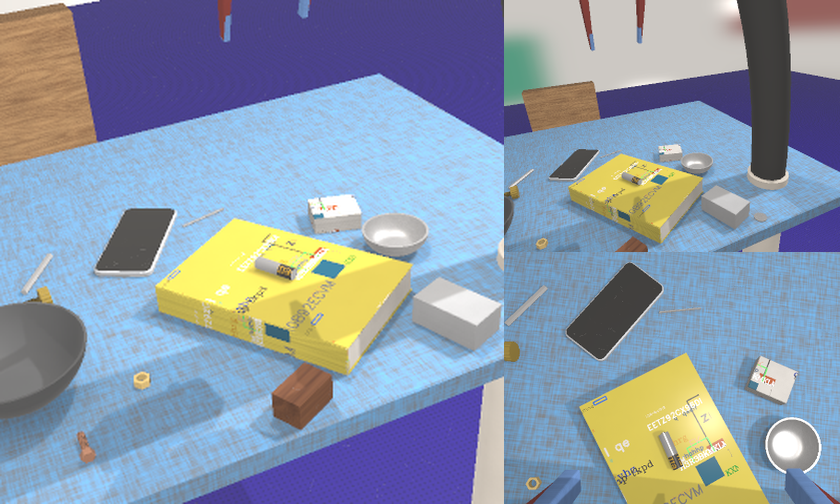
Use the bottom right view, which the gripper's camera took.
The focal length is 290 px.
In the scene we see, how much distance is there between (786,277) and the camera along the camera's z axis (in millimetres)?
482

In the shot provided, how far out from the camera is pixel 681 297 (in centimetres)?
47.4

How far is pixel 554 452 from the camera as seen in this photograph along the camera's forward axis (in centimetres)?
42.3

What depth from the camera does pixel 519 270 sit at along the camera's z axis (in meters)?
0.483

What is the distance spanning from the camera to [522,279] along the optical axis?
48.0 centimetres

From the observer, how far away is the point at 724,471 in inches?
15.07

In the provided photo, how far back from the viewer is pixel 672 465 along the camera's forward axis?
0.374 meters

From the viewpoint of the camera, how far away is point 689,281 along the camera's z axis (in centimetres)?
48.0

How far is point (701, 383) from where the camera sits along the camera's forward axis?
40.8 cm
